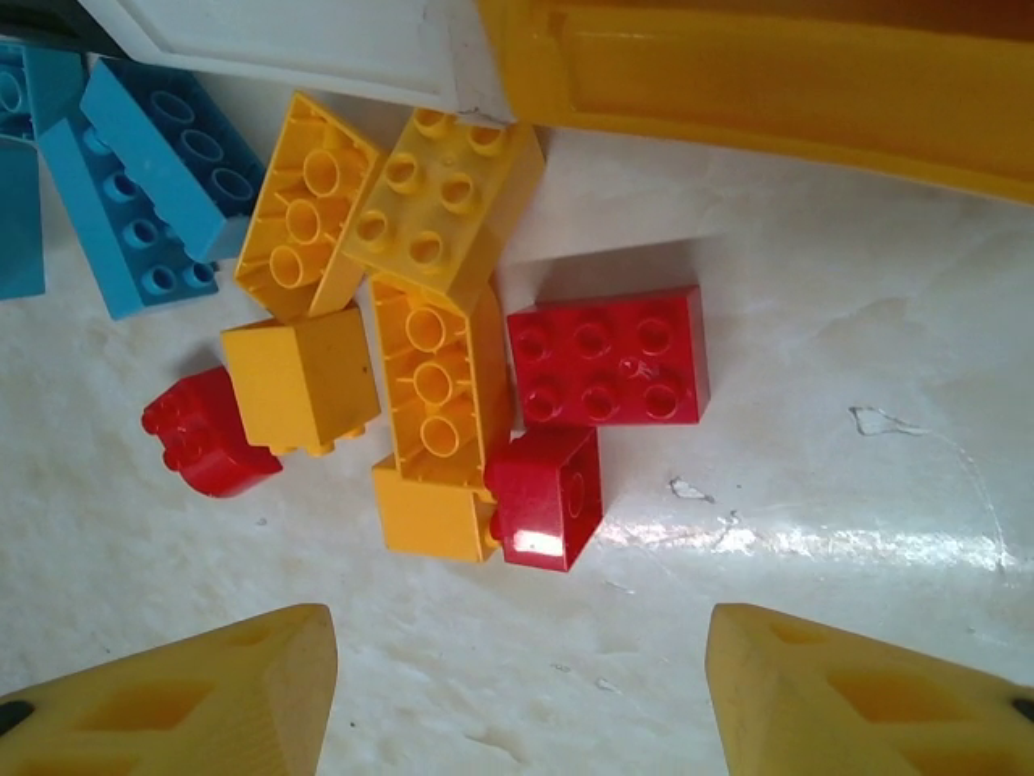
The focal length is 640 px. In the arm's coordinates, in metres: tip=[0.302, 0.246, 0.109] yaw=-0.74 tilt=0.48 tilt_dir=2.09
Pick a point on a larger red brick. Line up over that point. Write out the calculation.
Larger red brick: at (611, 356)
Where the gripper would land: (676, 422)
Error right in the picture ≈ -0.012 m
Error up in the picture ≈ 0.023 m
Picture right, in the arm's axes = (cos(yaw), sin(yaw)) = (cos(-0.74), sin(-0.74)) = (0.738, -0.674)
Picture up, in the arm's axes = (-sin(yaw), cos(yaw)) = (0.674, 0.738)
Move = error right × picture right + error up × picture up = -0.012 × (0.738, -0.674) + 0.023 × (0.674, 0.738) = (0.007, 0.025) m
Goal = tip + move = (0.302, 0.246) + (0.007, 0.025) = (0.309, 0.271) m
Length of the move = √(0.007² + 0.025²) = 0.026 m
Already lined up (within 0.02 m)? 0.026 ≥ 0.02, so no
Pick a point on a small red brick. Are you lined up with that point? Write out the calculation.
Small red brick: at (546, 498)
Where the gripper would land: (676, 422)
Error right in the picture ≈ -0.025 m
Error up in the picture ≈ -0.014 m
Picture right, in the arm's axes = (cos(yaw), sin(yaw)) = (cos(-0.74), sin(-0.74)) = (0.738, -0.674)
Picture up, in the arm's axes = (-sin(yaw), cos(yaw)) = (0.674, 0.738)
Move = error right × picture right + error up × picture up = -0.025 × (0.738, -0.674) + (-0.014) × (0.674, 0.738) = (-0.028, 0.007) m
Goal = tip + move = (0.302, 0.246) + (-0.028, 0.007) = (0.274, 0.253) m
Length of the move = √((-0.028)² + 0.007²) = 0.029 m
Lined up (within 0.02 m)? 0.029 ≥ 0.02, so no
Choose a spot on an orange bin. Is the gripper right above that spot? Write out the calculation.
Orange bin: at (760, 73)
Where the gripper would land: (676, 422)
Error right in the picture ≈ 0.019 m
Error up in the picture ≈ 0.081 m
Picture right, in the arm's axes = (cos(yaw), sin(yaw)) = (cos(-0.74), sin(-0.74)) = (0.738, -0.674)
Picture up, in the arm's axes = (-sin(yaw), cos(yaw)) = (0.674, 0.738)
Move = error right × picture right + error up × picture up = 0.019 × (0.738, -0.674) + 0.081 × (0.674, 0.738) = (0.069, 0.047) m
Goal = tip + move = (0.302, 0.246) + (0.069, 0.047) = (0.371, 0.293) m
Length of the move = √(0.069² + 0.047²) = 0.083 m
Lined up (within 0.02 m)? 0.083 ≥ 0.02, so no
